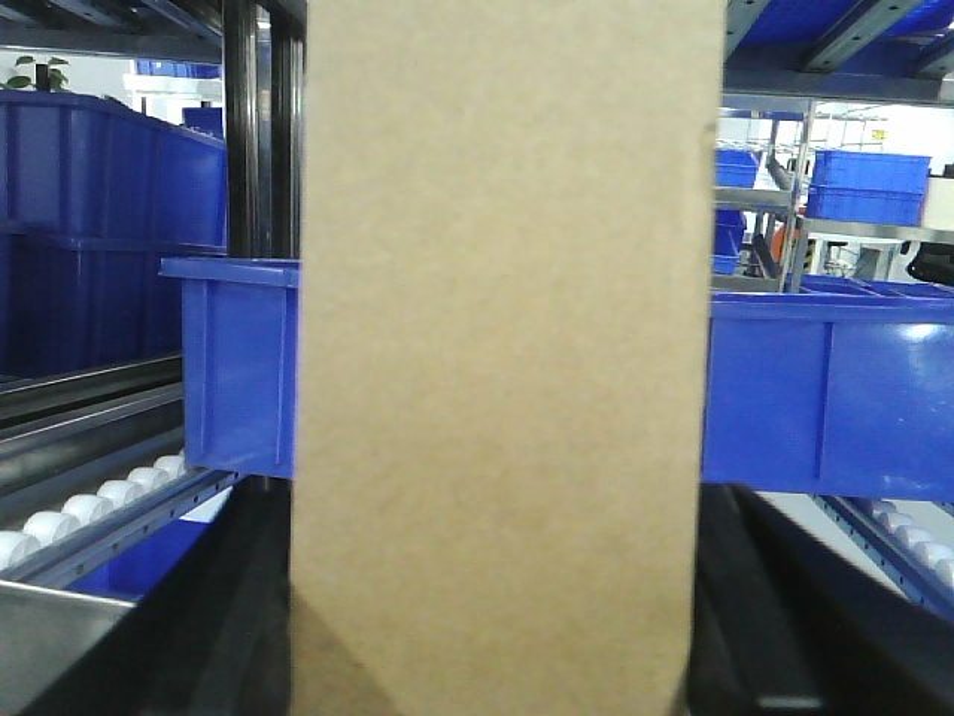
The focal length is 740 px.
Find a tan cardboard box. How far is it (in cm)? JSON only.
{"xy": [500, 343], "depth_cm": 8.2}
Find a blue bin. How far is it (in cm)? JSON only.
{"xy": [835, 388], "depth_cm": 63.8}
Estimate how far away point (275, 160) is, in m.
1.039
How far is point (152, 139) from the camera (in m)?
0.965
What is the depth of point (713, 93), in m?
0.080
